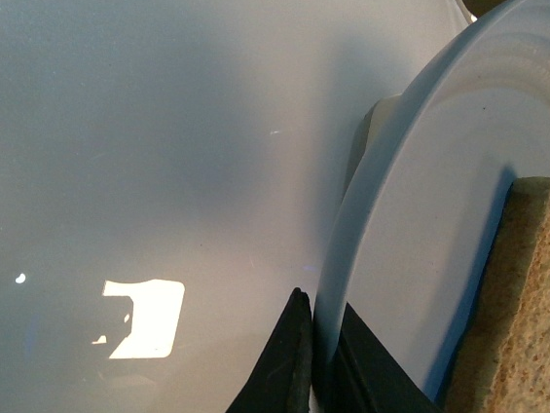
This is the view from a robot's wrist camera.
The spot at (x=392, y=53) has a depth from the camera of 46.3 cm.
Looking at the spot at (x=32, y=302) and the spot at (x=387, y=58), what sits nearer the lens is the spot at (x=32, y=302).
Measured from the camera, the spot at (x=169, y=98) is 32.4 cm away.
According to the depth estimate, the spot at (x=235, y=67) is 35.8 cm from the camera.
